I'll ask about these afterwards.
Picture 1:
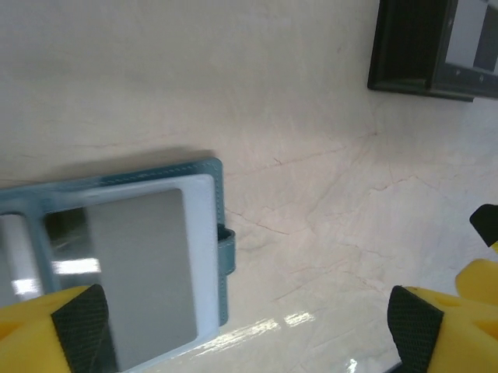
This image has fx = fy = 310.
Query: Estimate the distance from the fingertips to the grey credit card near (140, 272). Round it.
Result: 7 cm.
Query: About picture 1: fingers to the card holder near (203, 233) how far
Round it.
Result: 6 cm.
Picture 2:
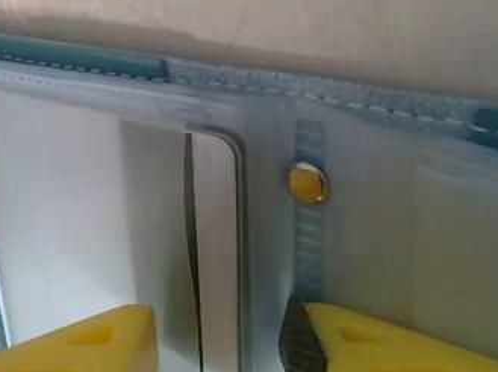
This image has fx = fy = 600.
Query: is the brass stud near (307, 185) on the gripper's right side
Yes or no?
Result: Yes.
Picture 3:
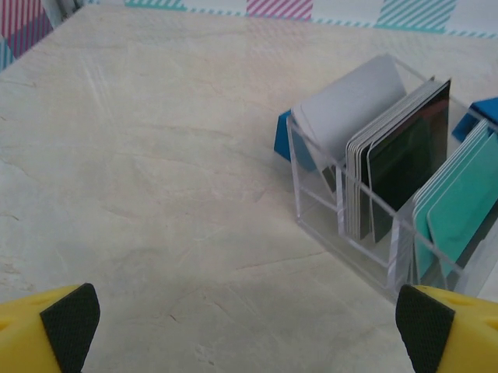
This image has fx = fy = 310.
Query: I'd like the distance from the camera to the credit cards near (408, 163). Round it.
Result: 16 cm.
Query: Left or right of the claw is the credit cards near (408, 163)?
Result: Right.
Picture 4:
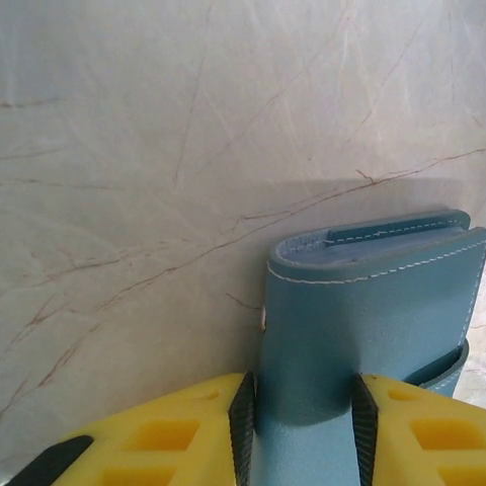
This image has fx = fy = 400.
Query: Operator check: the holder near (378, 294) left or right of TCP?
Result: Right.
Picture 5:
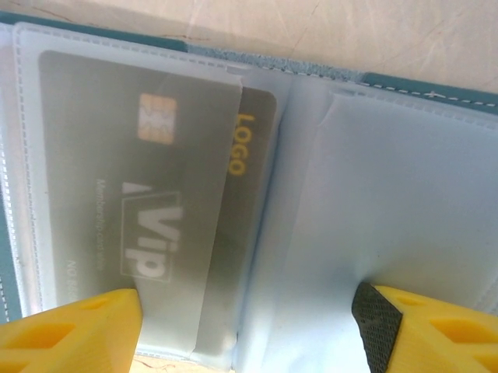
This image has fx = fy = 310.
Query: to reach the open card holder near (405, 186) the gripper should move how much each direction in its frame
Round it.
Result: Right by 4 cm, up by 4 cm, forward by 0 cm.
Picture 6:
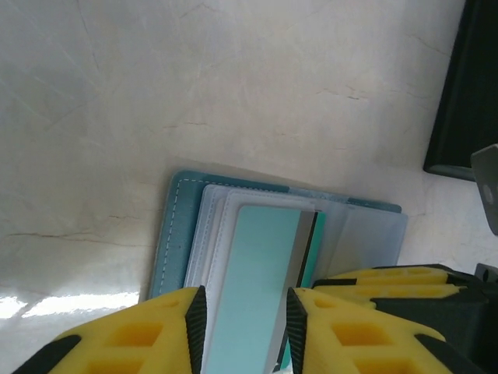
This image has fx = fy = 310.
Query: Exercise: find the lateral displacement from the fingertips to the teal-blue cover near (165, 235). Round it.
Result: Left by 3 cm.
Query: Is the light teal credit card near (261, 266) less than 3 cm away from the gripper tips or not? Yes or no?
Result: No.
